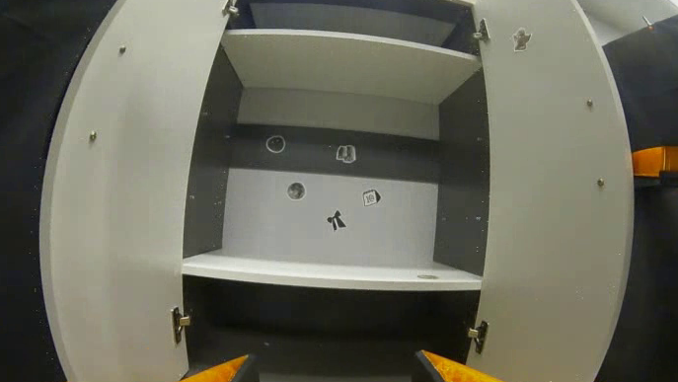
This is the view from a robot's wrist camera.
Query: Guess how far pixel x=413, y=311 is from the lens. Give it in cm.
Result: 64.4
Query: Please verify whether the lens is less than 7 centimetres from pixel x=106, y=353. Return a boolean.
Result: False
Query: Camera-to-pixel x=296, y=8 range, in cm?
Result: 56.9
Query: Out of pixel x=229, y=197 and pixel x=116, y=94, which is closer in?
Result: pixel x=116, y=94
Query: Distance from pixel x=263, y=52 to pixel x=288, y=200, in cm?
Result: 34.9
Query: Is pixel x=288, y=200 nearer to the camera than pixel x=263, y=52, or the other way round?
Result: pixel x=263, y=52
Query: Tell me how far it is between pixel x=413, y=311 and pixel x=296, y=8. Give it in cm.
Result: 79.8
